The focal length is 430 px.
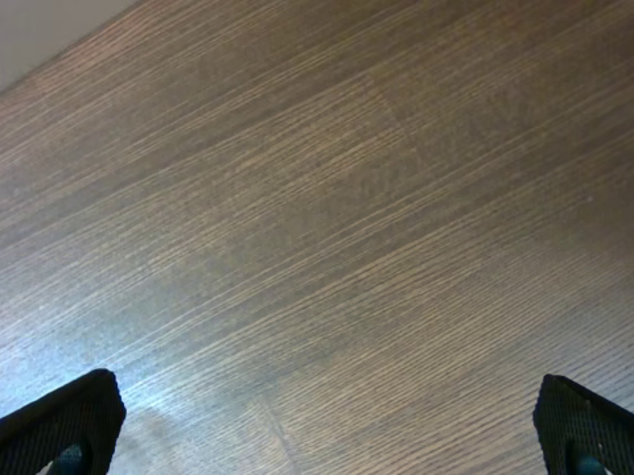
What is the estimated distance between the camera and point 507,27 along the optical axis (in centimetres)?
28.4

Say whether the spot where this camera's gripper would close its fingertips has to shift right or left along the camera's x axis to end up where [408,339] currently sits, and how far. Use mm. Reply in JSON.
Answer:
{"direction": "right", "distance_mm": 57}

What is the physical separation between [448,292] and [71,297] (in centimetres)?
25.8

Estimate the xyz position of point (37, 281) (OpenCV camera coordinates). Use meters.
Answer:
(-0.198, 0.031, 0.308)

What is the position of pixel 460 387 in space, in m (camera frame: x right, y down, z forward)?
(0.090, 0.094, 0.267)

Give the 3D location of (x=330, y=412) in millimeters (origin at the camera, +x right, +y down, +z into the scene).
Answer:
(9, 112, 275)

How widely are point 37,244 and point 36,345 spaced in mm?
71

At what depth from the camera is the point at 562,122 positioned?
0.274m

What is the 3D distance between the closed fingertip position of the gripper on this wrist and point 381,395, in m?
0.193

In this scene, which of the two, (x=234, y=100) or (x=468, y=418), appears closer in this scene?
(x=468, y=418)

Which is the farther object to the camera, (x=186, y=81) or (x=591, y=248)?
(x=186, y=81)

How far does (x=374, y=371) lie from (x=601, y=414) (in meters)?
0.209

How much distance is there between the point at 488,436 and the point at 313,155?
21.2 cm

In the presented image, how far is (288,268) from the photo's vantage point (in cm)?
28.7

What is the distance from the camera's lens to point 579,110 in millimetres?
273

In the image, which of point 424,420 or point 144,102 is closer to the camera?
point 424,420

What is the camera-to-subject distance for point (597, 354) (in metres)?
0.259

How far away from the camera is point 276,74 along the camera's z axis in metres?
0.300

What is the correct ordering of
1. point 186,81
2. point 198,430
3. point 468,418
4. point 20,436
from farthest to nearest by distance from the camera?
1. point 186,81
2. point 198,430
3. point 468,418
4. point 20,436

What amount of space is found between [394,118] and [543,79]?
3.98 inches

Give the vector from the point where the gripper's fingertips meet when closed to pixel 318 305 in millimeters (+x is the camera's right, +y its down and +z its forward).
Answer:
(-1, 10, 187)

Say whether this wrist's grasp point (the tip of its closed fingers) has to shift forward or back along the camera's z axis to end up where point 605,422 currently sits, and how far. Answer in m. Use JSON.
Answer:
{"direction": "back", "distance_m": 0.024}

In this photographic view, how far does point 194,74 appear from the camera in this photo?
30.8 centimetres

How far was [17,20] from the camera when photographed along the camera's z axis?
285 millimetres

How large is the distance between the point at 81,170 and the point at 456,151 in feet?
0.866

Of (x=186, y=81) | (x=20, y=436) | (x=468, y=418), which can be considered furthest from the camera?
(x=186, y=81)

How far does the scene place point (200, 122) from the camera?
0.304m
